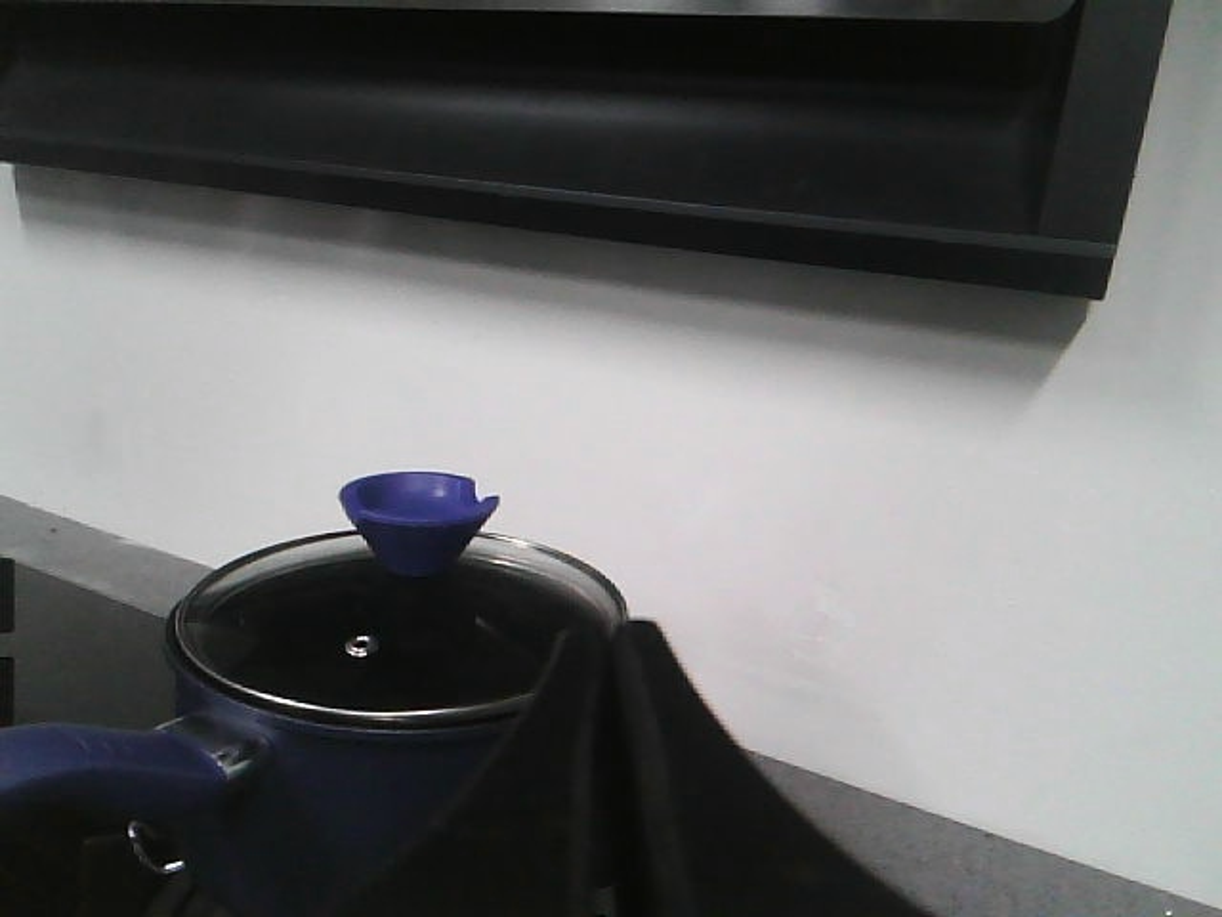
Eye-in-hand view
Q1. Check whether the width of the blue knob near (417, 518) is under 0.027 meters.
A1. No

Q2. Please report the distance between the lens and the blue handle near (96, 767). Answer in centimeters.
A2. That's 25.0 centimeters.

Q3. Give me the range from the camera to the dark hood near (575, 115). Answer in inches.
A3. That's 22.3 inches.

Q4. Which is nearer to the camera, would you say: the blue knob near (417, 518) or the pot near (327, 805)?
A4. It looks like the pot is nearer.

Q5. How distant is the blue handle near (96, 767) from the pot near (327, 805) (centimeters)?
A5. I get 7.1 centimeters.

